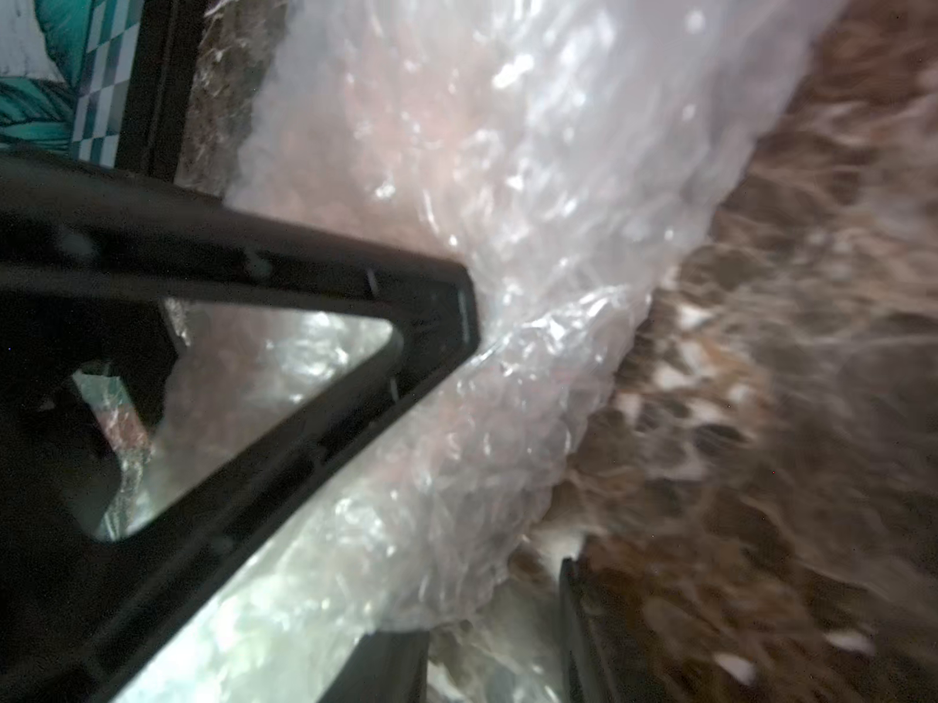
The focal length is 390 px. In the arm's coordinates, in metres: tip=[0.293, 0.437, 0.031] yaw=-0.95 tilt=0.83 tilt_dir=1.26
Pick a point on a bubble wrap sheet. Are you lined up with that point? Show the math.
Bubble wrap sheet: at (532, 140)
Spot straight below the gripper: (508, 575)
Gap right in the image ≈ 0.028 m
Gap up in the image ≈ 0.079 m
Image right, in the arm's axes = (cos(yaw), sin(yaw)) = (cos(-0.95), sin(-0.95)) = (0.582, -0.813)
Image up, in the arm's axes = (-sin(yaw), cos(yaw)) = (0.813, 0.582)
Move = gap right × image right + gap up × image up = 0.028 × (0.582, -0.813) + 0.079 × (0.813, 0.582) = (0.081, 0.023) m
Target = tip + move = (0.293, 0.437) + (0.081, 0.023) = (0.374, 0.460) m
Length of the move = √(0.081² + 0.023²) = 0.084 m
Lined up (within 0.02 m)? 0.084 ≥ 0.02, so no
